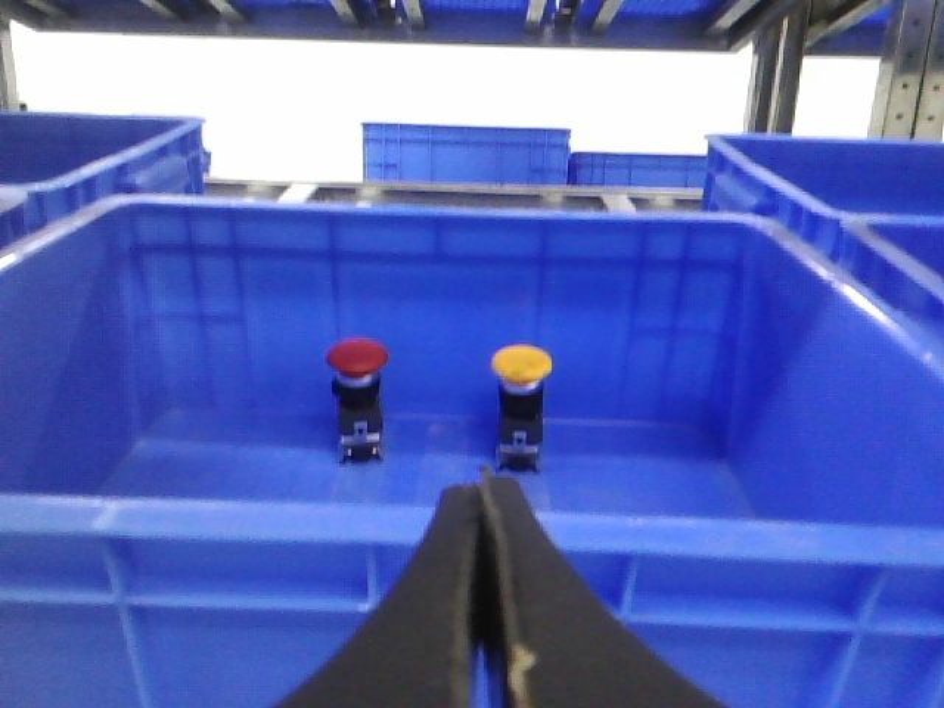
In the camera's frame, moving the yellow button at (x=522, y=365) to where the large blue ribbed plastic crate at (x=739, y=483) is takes 6 inches right, 3 inches down and 1 inch forward.
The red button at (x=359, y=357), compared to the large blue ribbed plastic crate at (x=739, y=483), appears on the left side in the image.
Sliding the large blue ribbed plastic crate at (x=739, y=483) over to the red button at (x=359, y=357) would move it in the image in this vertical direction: up.
